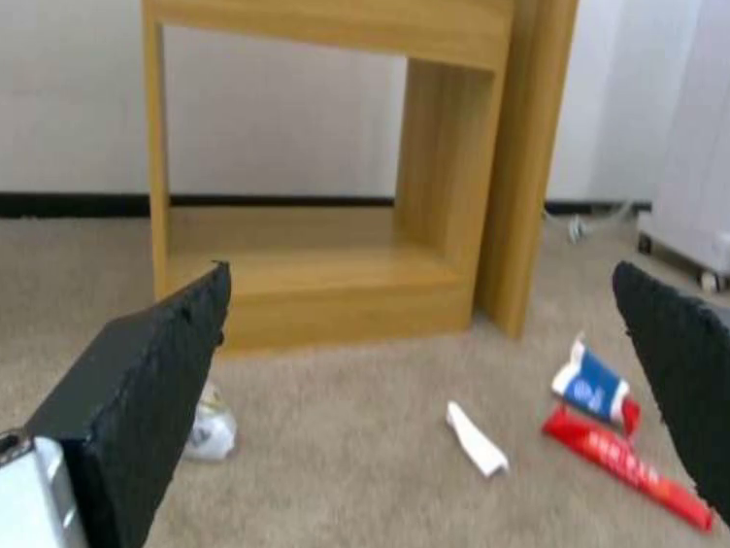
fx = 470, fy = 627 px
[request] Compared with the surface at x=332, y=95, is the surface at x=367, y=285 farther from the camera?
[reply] No.
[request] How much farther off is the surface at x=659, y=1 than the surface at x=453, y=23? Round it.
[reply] 33 in.
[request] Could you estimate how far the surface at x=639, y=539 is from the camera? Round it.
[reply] 21 in.
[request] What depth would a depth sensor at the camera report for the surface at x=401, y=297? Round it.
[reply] 34 in.
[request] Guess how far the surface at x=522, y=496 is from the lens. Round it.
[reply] 23 in.
